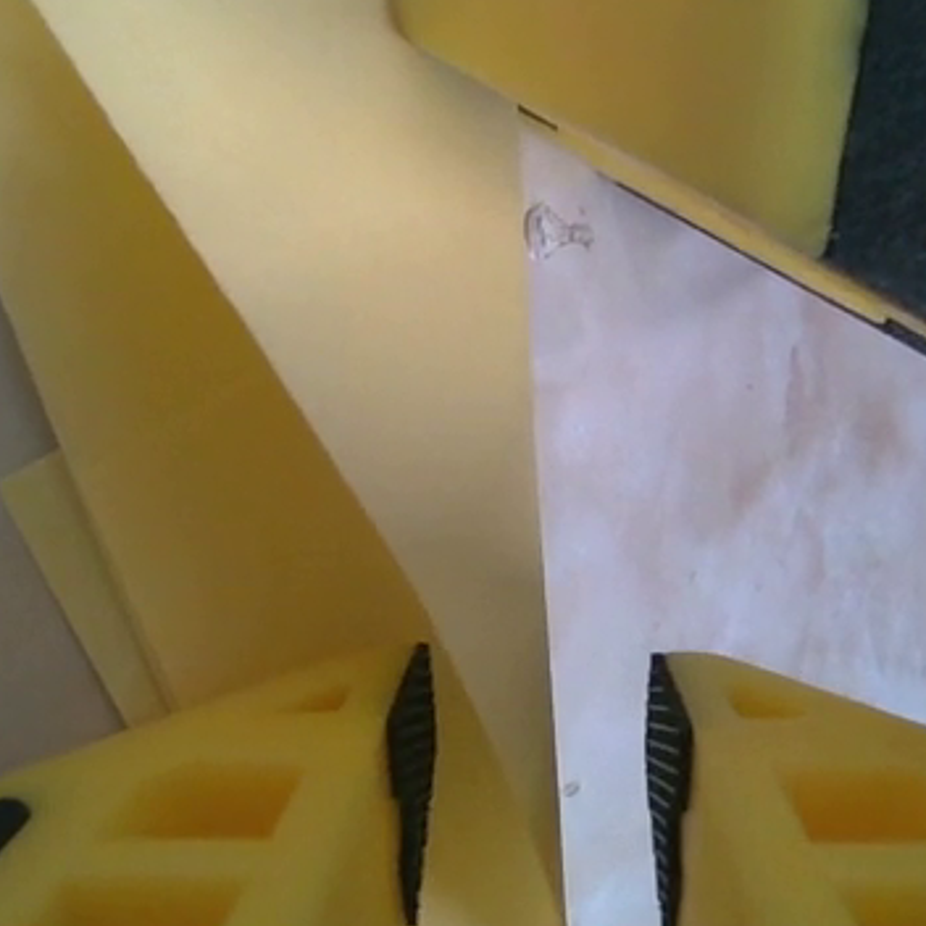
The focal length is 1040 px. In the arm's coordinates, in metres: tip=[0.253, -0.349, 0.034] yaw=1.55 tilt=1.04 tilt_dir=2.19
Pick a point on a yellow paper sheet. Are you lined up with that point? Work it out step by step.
Yellow paper sheet: at (248, 561)
Spot straight below the gripper: (500, 690)
Gap right in the image ≈ -0.022 m
Gap up in the image ≈ 0.014 m
Image right, in the arm's axes = (cos(yaw), sin(yaw)) = (cos(1.55), sin(1.55)) = (0.021, 1.000)
Image up, in the arm's axes = (-sin(yaw), cos(yaw)) = (-1.000, 0.021)
Move = gap right × image right + gap up × image up = -0.022 × (0.021, 1.000) + 0.014 × (-1.000, 0.021) = (-0.014, -0.022) m
Target = tip + move = (0.253, -0.349) + (-0.014, -0.022) = (0.239, -0.371) m
Length of the move = √((-0.014)² + (-0.022)²) = 0.026 m
Lined up (within 0.02 m)? 0.026 ≥ 0.02, so no
